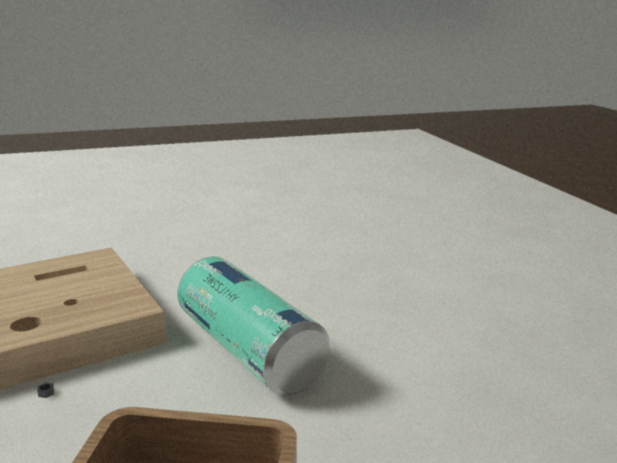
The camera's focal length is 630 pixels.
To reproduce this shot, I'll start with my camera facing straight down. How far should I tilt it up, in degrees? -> 69
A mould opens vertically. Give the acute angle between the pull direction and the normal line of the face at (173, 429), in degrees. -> 90
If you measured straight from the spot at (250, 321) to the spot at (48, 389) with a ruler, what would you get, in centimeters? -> 13.9
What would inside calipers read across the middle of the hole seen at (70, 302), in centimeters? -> 1.1
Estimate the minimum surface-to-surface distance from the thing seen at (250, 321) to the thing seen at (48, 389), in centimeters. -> 10.7
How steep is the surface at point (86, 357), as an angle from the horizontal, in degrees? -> 90
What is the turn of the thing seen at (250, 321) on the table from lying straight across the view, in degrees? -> 54
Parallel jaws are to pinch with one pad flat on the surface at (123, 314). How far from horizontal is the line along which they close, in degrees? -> 90
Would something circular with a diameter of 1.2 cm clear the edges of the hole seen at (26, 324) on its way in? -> yep
